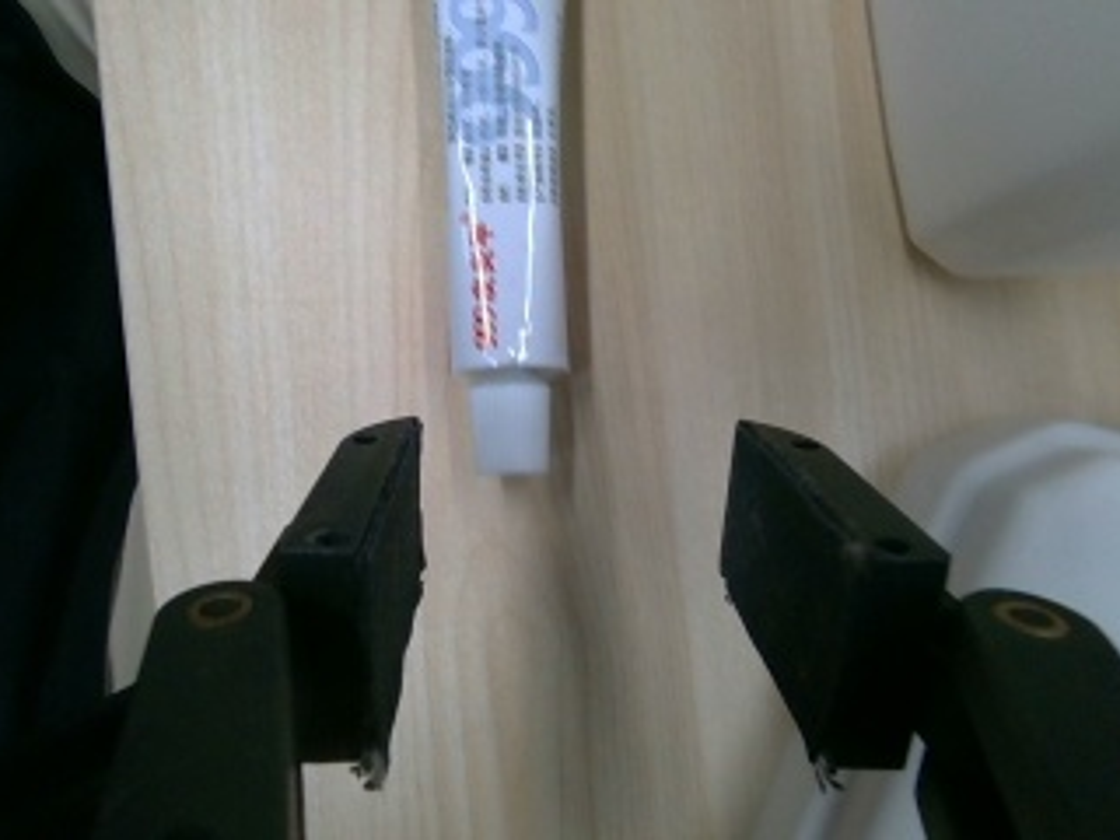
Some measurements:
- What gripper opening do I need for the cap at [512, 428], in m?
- 0.013m
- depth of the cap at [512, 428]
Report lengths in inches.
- 5.3in
